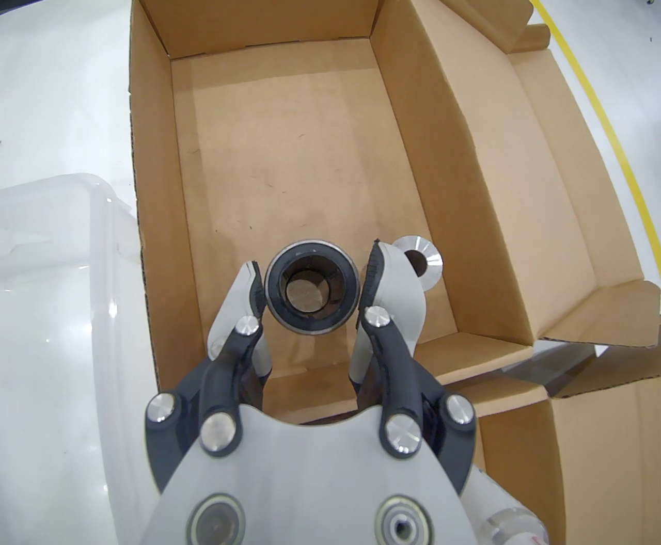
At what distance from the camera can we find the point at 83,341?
0.605 feet

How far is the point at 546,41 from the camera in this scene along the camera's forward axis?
0.270 metres

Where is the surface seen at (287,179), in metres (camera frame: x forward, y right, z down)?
(0.213, -0.029, -0.072)

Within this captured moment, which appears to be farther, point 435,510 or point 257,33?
point 257,33

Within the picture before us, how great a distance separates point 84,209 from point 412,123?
0.787 feet

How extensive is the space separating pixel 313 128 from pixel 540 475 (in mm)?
310

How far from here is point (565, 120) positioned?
26.6 cm

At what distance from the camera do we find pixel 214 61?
22.7 cm

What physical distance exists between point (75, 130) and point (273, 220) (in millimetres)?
207

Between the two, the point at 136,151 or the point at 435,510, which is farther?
the point at 136,151

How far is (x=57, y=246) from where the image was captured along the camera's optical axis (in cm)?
16.2

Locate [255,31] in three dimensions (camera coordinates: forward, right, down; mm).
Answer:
(218, -60, -216)

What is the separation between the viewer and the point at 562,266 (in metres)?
0.189

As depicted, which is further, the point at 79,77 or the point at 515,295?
the point at 79,77

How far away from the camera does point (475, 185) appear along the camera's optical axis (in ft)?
0.523

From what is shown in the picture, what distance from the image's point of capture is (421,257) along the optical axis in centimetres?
15.7

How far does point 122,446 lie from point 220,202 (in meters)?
0.168

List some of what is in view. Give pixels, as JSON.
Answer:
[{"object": "black ring-shaped bushing", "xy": [312, 325]}]
